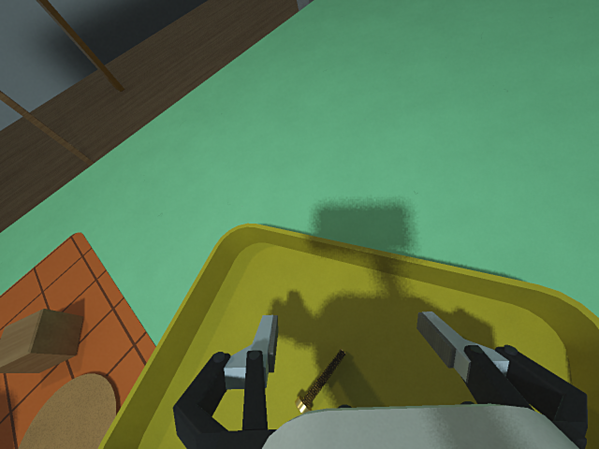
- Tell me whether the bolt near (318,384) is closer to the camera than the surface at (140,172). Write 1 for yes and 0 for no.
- 1
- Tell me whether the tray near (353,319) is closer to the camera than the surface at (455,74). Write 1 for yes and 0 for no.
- 1
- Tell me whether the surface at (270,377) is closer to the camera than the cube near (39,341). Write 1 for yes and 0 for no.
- 1
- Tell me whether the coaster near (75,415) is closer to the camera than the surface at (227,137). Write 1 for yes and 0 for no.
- 1
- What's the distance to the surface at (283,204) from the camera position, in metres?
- I'd estimate 0.256 metres.
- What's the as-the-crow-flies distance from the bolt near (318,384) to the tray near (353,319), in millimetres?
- 49 millimetres
